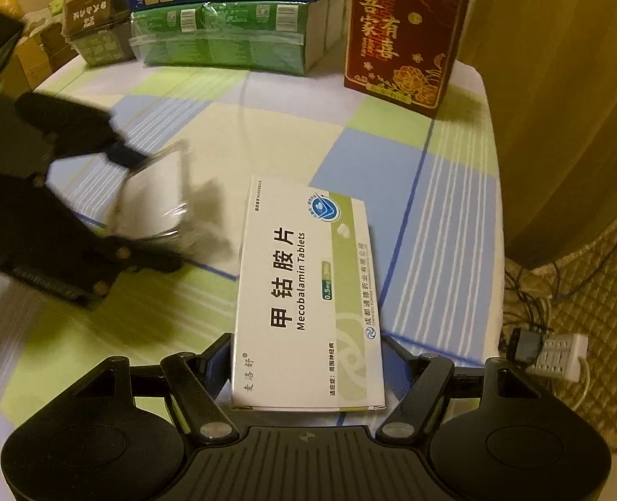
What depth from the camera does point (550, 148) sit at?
431mm

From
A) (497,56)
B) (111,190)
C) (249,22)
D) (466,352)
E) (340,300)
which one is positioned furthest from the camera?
(497,56)

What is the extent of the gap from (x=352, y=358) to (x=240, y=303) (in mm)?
51

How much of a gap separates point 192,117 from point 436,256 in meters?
0.260

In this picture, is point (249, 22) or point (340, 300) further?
point (249, 22)

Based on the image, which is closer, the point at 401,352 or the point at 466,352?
the point at 401,352

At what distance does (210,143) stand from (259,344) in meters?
0.205

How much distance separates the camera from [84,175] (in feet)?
0.792

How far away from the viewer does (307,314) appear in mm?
127

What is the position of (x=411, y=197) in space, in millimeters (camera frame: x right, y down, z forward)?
(79, -41, 227)

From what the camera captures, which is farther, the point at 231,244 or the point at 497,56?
the point at 497,56

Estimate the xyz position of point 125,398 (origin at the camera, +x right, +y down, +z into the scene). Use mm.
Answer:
(-45, 36, 60)

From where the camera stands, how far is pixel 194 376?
79 mm

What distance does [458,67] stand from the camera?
1.253 ft

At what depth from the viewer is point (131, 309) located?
0.175m

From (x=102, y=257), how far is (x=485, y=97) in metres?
0.452

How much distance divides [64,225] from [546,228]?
32.24 inches

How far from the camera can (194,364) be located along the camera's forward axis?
3.73 inches

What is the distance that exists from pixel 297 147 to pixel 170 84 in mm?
218

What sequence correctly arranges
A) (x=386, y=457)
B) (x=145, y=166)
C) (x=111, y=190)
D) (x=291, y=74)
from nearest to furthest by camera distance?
(x=386, y=457)
(x=145, y=166)
(x=111, y=190)
(x=291, y=74)

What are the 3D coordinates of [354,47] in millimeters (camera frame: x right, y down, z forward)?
(46, -206, 264)

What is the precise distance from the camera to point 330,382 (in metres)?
0.114

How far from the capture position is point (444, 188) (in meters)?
0.234
